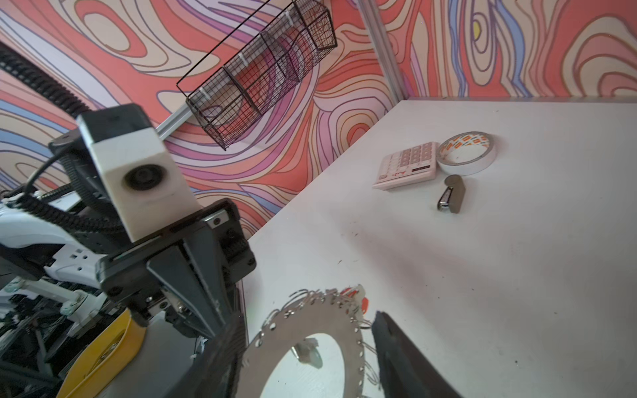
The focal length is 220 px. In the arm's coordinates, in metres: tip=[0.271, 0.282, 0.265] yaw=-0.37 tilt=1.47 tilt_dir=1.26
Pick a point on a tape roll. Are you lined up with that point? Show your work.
Tape roll: at (467, 161)
Going straight down, the gripper lands: below the image
Gap right in the image ≈ 0.208 m
Gap up in the image ≈ 0.305 m
Image right, in the arm's axes = (cos(yaw), sin(yaw)) = (cos(-0.37), sin(-0.37)) = (0.932, -0.362)
Image up, in the arm's axes = (-sin(yaw), cos(yaw)) = (0.362, 0.932)
Move = gap right × image right + gap up × image up = 0.208 × (0.932, -0.362) + 0.305 × (0.362, 0.932) = (0.304, 0.209) m
Target = tip + move = (0.271, 0.282) + (0.304, 0.209) = (0.575, 0.491) m
Distance to move = √(0.304² + 0.209²) = 0.369 m
Lined up (within 0.02 m)? 0.369 ≥ 0.02, so no
